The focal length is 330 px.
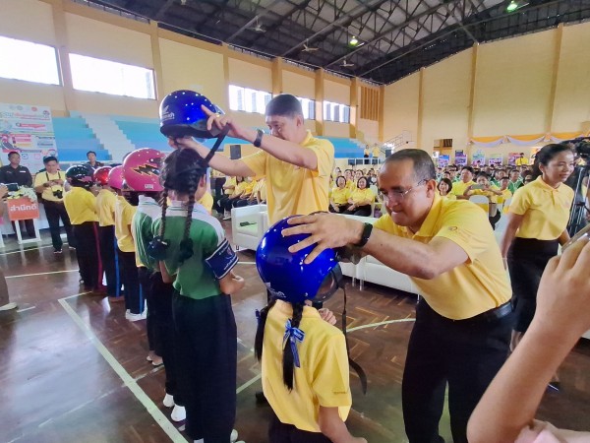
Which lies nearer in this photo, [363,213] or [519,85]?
[363,213]

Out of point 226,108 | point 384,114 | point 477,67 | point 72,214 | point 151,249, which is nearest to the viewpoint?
point 151,249

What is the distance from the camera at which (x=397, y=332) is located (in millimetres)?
3132

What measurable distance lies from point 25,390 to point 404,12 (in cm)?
1864

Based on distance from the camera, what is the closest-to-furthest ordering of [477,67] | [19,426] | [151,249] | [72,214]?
1. [151,249]
2. [19,426]
3. [72,214]
4. [477,67]

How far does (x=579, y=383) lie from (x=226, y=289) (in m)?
2.65

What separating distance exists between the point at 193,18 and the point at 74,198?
39.8 feet

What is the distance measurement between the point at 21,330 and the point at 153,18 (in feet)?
40.6

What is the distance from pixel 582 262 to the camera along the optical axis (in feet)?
1.58

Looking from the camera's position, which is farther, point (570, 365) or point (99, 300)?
point (99, 300)

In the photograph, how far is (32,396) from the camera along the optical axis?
2.47 metres

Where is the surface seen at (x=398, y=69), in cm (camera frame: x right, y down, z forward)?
(700, -1021, 2165)

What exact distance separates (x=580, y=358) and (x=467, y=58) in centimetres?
1990

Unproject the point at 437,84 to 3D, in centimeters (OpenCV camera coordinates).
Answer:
(860, -828, 1937)

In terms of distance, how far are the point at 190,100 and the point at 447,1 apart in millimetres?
17393

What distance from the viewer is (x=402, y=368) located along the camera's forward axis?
2590 mm

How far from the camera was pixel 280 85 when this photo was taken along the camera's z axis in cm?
1666

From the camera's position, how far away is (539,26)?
51.8 ft

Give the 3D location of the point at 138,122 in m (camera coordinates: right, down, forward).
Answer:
(-5.56, -3.52, 11.83)

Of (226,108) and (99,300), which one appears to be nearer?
(99,300)

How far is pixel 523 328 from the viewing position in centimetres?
229

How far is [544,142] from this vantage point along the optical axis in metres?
15.5

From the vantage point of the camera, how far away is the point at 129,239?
3074 mm
